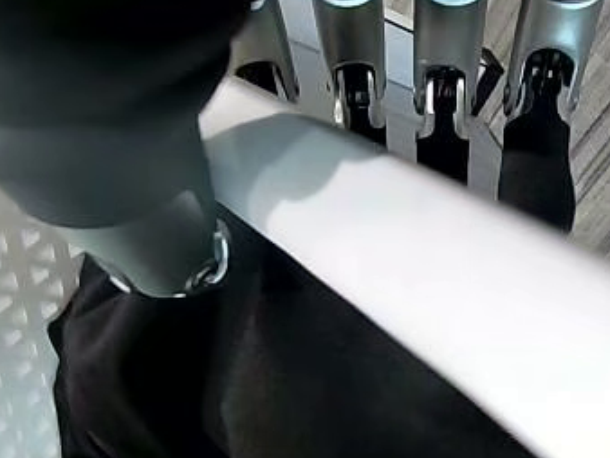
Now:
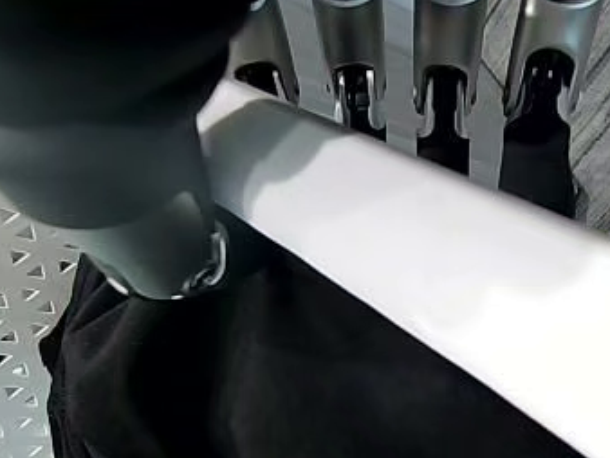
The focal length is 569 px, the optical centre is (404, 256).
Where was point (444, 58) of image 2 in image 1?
on the gripper
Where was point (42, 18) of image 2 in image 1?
on the gripper
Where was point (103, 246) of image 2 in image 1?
on the gripper
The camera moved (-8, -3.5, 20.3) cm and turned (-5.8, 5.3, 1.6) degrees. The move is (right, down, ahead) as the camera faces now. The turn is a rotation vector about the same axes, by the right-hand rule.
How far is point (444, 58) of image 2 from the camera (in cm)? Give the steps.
Match in image 1: it moves with the camera, so can't triangulate
Depth by eye ≈ 12.2 cm
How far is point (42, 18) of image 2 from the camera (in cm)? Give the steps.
Match in image 1: it moves with the camera, so can't triangulate
Depth by eye ≈ 4.7 cm
